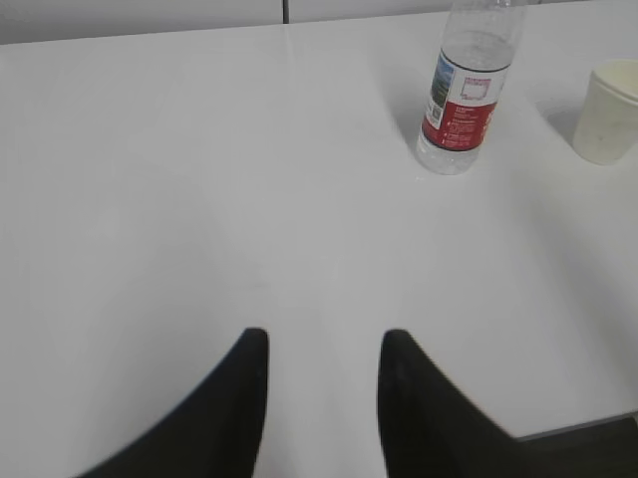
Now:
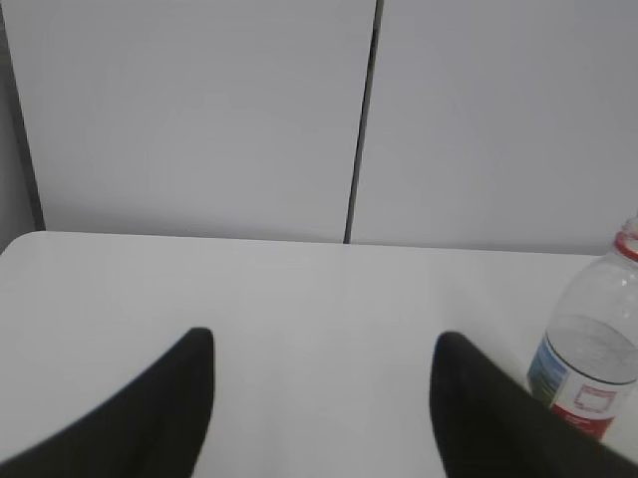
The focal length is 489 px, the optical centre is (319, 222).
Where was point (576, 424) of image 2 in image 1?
[463, 115]
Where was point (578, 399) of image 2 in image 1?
[463, 91]
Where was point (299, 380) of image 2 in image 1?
[256, 134]
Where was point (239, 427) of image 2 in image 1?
[213, 169]
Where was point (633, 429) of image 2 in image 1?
[523, 129]
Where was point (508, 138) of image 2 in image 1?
out of view
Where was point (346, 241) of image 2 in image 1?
[285, 19]
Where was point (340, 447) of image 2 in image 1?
[294, 171]
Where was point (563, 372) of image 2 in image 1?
[452, 72]
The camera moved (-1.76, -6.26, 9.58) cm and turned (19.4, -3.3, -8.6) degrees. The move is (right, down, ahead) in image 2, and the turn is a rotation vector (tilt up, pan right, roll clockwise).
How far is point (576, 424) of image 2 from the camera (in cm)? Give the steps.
In image 1: (463, 115)
Lens distortion: small
Corrected for the turn = (463, 115) rotated by (-19.4, 3.3, 8.6) degrees = (495, 307)
Shift in y = 307 - 424 = -117 px
Pixels from centre = 307 - 222 = 85 px
Depth = (focal length · move down - pixels from centre · move ahead) / shift = (489 · (-6.26) - 85 · 9.58) / (-117) = (-3061.14 - 814.3) / (-117) = -3875.44 / (-117) = 33.1 cm
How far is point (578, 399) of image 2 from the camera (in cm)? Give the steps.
In image 1: (463, 91)
Lens distortion: small
Corrected for the turn = (463, 91) rotated by (-19.4, 3.3, 8.6) degrees = (496, 283)
Shift in y = 283 - 399 = -116 px
Pixels from centre = 283 - 222 = 61 px
Depth = (focal length · move down - pixels from centre · move ahead) / shift = (489 · (-6.26) - 61 · 9.58) / (-116) = (-3061.14 - 584.38) / (-116) = -3645.52 / (-116) = 31.4 cm
